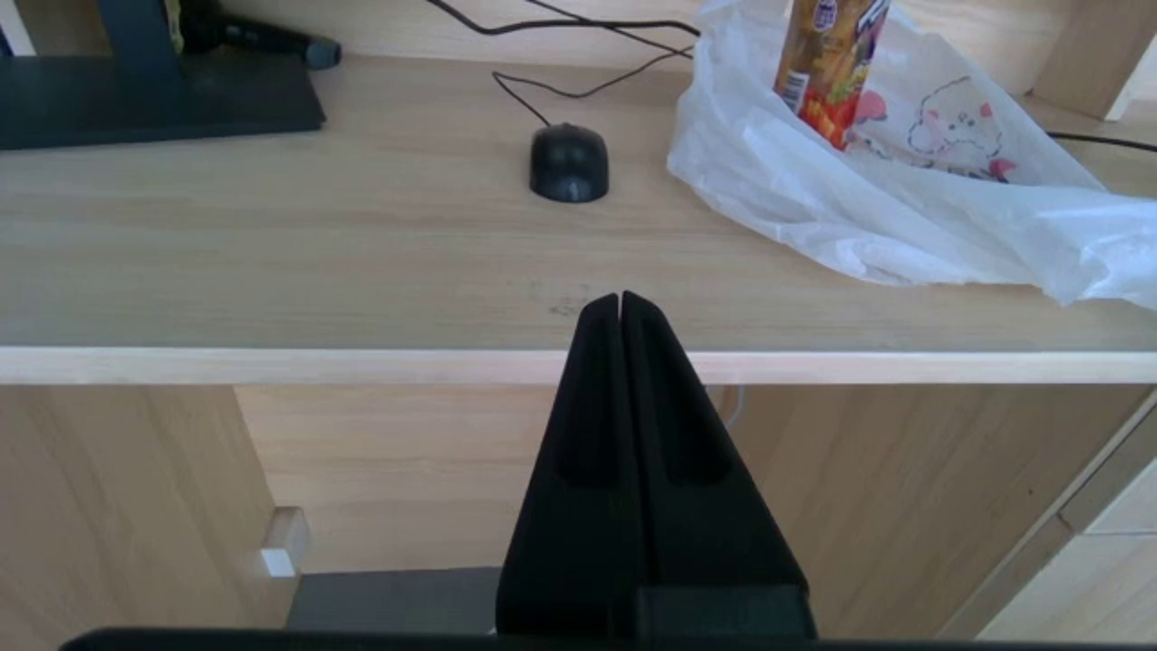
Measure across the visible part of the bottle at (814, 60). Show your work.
True size ≈ 6.0 cm
Edge pixels: (783, 51), (866, 75)
Size in pixels = √((866 − 783)² + (75 − 51)²) = 86 px
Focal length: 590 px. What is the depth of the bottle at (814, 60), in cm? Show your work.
Distance = focal length × true size ÷ size in pixels = 590 × 6.0 ÷ 86 = 41.2 cm
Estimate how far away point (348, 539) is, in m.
1.089
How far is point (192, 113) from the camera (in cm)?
42.1
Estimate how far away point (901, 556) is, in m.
0.527
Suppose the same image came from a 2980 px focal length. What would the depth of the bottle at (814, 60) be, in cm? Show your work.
Distance = focal length × true size ÷ size in pixels = 2980 × 6.0 ÷ 86 = 207.9 cm
